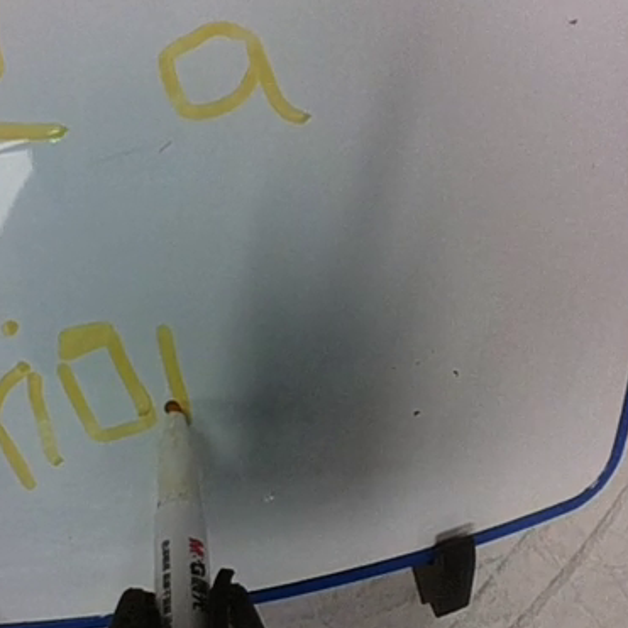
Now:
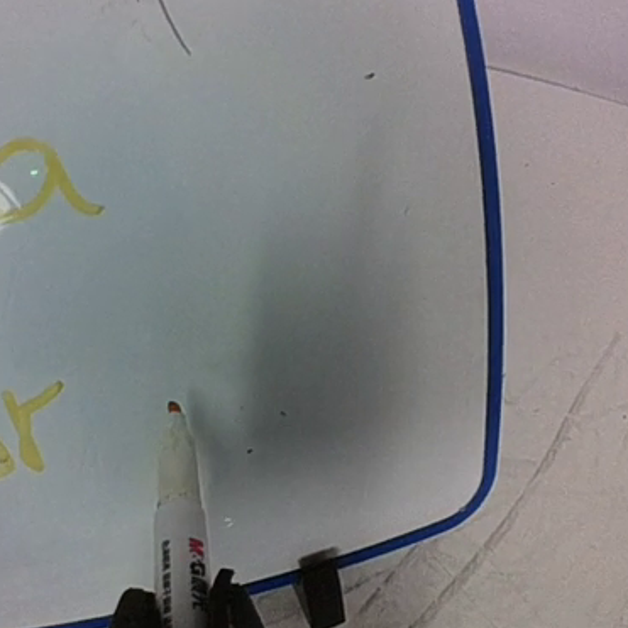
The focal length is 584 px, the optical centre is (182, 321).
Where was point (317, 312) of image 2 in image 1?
[505, 266]
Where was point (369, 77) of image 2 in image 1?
[573, 22]
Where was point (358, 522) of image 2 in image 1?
[498, 501]
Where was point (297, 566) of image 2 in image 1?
[432, 543]
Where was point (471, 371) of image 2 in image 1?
[626, 347]
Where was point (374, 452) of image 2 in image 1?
[529, 426]
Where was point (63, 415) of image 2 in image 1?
[222, 362]
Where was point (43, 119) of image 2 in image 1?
[251, 5]
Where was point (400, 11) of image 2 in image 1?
out of view
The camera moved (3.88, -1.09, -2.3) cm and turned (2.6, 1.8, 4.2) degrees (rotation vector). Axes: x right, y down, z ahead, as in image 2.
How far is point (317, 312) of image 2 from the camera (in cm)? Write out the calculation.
Match in image 1: (505, 266)
Lens distortion: too large to triangulate
Depth by eye ~ 15.6 cm
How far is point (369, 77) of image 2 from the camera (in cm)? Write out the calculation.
Match in image 1: (573, 22)
Lens distortion: too large to triangulate
Depth by eye ~ 13.7 cm
